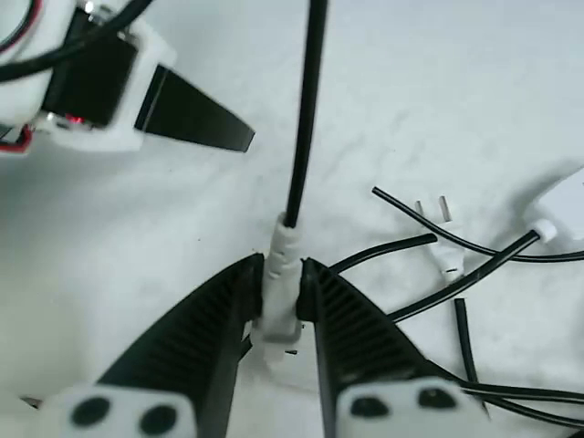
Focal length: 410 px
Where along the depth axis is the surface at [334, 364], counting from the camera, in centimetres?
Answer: 9.0 centimetres.
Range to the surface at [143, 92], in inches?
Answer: 5.3 inches.
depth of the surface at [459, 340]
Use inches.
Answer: 7.6 inches.
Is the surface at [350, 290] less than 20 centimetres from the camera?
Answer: Yes.
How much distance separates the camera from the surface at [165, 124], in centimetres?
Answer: 14.4 centimetres.
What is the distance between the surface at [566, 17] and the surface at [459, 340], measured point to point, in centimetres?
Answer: 26.0 centimetres.
